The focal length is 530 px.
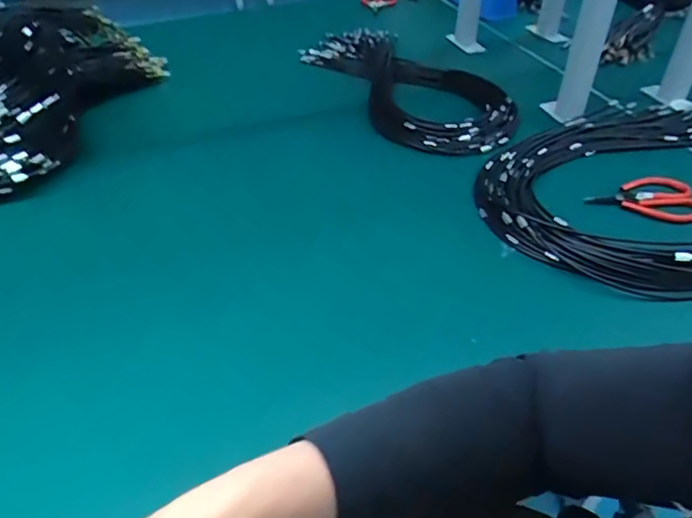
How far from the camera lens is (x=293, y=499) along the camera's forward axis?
0.757 ft

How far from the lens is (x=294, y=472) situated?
9.48 inches

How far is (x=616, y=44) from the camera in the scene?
3.208 ft

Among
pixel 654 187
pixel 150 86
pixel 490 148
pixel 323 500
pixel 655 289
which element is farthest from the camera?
pixel 150 86

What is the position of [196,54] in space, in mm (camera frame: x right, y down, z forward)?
(-421, -577, 1486)

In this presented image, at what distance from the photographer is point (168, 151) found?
2.961 feet

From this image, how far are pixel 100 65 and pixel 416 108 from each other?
1.802 feet

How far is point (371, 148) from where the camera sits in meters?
0.834

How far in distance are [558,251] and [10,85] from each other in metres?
0.678

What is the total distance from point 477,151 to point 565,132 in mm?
135

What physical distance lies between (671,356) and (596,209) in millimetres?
416

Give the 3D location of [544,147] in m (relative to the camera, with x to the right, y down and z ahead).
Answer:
(0.274, -0.155, 0.730)

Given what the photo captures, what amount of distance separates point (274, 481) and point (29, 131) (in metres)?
0.668

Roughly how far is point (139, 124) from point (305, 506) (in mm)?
792

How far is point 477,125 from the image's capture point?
77.0 centimetres

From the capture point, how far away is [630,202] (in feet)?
2.109

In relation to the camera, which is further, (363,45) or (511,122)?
(363,45)

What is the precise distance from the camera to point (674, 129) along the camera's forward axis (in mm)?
778

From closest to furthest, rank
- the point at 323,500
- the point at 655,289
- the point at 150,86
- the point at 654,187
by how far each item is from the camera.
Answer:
the point at 323,500, the point at 655,289, the point at 654,187, the point at 150,86

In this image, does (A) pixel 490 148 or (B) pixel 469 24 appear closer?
(A) pixel 490 148

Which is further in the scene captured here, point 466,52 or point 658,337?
point 466,52

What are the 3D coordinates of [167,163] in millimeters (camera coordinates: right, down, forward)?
(-309, -166, 914)

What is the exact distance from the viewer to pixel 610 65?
97.7 centimetres
